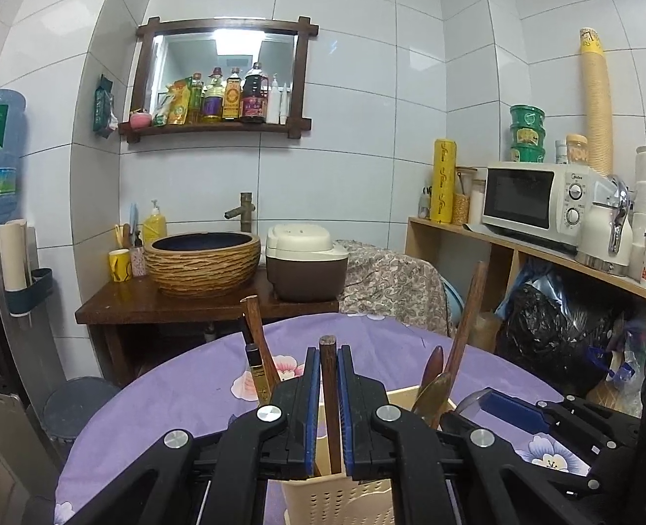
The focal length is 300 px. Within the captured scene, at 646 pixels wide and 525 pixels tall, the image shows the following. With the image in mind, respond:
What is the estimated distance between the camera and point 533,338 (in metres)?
0.64

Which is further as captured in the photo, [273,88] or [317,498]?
[273,88]

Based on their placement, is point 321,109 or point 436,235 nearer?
point 321,109

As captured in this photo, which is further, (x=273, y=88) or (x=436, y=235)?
(x=436, y=235)

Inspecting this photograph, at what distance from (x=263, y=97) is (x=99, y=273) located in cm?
85.2

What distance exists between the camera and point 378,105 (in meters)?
1.21

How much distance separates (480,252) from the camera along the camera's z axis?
1.15m

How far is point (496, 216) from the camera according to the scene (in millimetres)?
963

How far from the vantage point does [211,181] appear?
110.3 centimetres

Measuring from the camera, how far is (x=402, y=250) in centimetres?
141.0

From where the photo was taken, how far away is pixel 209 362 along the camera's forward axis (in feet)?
1.60

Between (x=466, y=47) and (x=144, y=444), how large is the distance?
1.75 metres

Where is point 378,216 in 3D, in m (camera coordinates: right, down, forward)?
(0.246, -0.207, 1.333)

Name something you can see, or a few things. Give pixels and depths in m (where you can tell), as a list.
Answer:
- wooden stand [156, 305]: 0.742 m
- rice cooker [304, 268]: 0.772 m
- woven basin [203, 261]: 0.753 m
- brown wooden chopstick [329, 406]
- microwave [533, 202]: 0.786 m

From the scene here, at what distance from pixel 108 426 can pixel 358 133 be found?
1289 mm

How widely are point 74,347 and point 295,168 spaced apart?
106.5 centimetres

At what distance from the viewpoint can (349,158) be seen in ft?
4.05

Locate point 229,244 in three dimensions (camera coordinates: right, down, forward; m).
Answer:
(-0.327, -0.064, 1.019)
